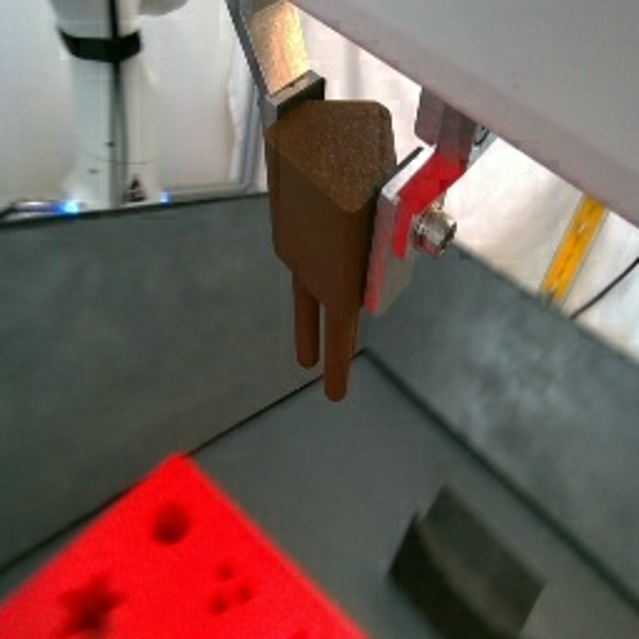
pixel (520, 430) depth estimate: 0.538 m
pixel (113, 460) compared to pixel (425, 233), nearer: pixel (425, 233)
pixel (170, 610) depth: 0.281 m
